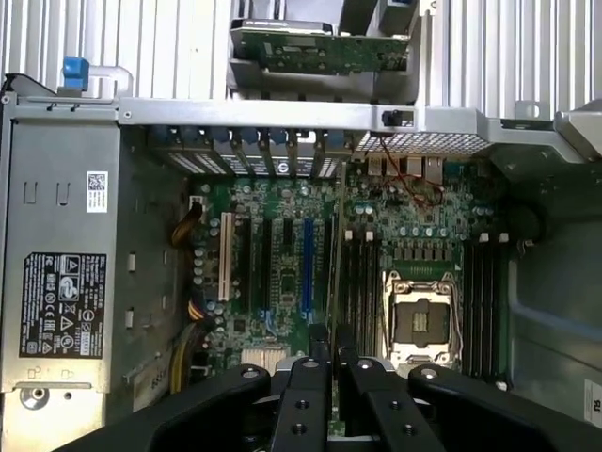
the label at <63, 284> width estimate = 4.9 cm.
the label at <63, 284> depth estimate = 22.3 cm.
